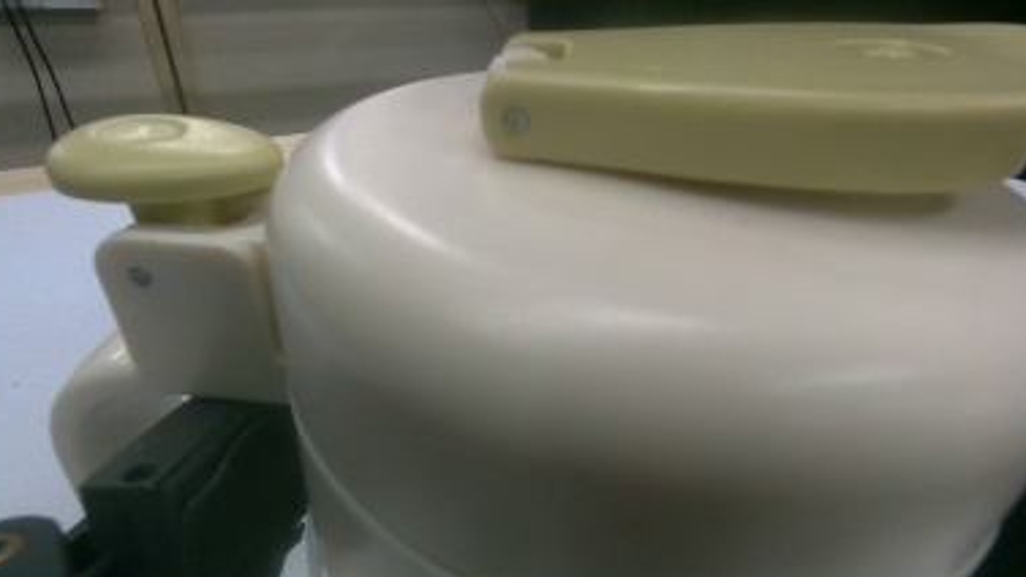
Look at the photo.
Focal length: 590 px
Measure the round yellow knob for me, longest side. [m] Round it. Answer in JSON. -> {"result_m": 0.02}
Camera distance of the round yellow knob? [m] Round it. Answer in JSON. -> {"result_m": 0.05}
